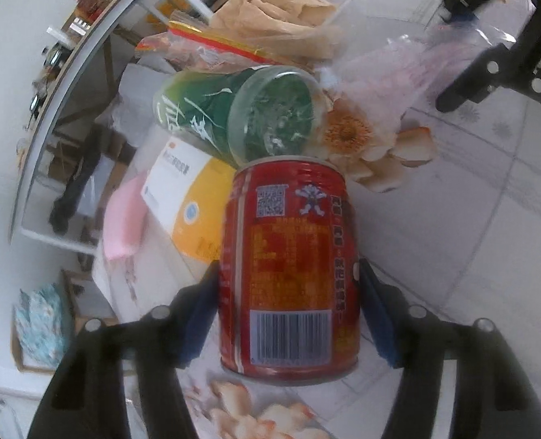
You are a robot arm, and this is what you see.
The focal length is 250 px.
The straight-line distance between the pink sponge at (121, 225) and the orange-and-white box at (184, 196) is 0.14 metres.
The depth of the orange-and-white box at (184, 196) is 0.20 metres.
When the flowered tablecloth at (471, 249) and the pink sponge at (121, 225) are compared by camera distance, the farther is the pink sponge.
Taking depth into account, the red drink can at (289, 249) and the flowered tablecloth at (471, 249) are 0.11 metres apart.
The 3D distance between point (465, 305) and point (86, 306) comes to 1.76 metres.
